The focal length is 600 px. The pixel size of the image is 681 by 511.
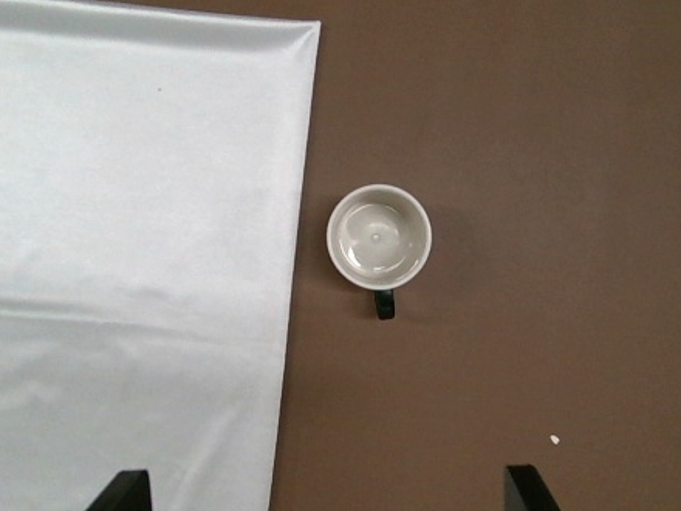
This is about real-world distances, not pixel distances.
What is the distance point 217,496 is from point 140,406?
0.409 ft

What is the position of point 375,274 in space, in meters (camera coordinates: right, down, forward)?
(0.036, 0.020, 0.613)

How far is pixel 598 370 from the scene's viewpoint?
0.622 metres

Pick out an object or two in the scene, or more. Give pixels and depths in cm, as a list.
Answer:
- white mug (379,236): 62.4 cm
- brown table (613,177): 61.9 cm
- small black handle (383,304): 61.0 cm
- cloth (71,271): 63.6 cm

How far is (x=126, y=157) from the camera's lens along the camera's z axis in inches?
24.92

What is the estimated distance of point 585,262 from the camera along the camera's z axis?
62.1 centimetres

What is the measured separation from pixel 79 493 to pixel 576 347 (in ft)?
1.792

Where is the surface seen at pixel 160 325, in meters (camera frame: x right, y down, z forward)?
(-0.187, 0.074, 0.634)

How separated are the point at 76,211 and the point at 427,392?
16.28 inches

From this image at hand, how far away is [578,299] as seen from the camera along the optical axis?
62.2cm

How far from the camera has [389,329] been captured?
2.066ft

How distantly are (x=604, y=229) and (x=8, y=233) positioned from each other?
2.050ft

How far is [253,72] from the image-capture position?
62.8 centimetres

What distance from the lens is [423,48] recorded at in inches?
24.58

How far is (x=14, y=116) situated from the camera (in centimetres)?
63.5
